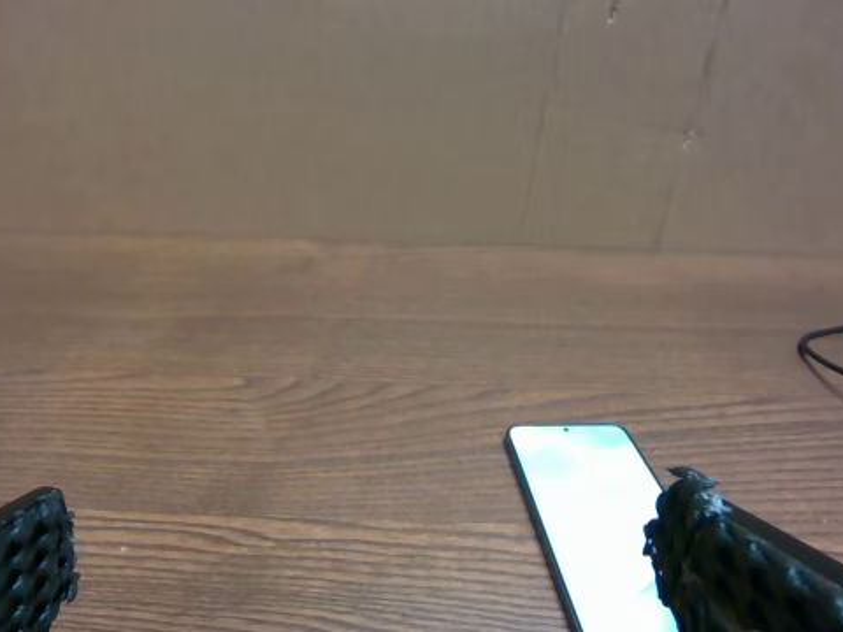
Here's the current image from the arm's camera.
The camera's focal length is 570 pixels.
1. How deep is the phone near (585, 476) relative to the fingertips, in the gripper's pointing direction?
7.0in from the fingertips.
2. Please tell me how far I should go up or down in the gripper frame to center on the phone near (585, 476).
It's 5.8in down.
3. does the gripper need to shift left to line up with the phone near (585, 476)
No.
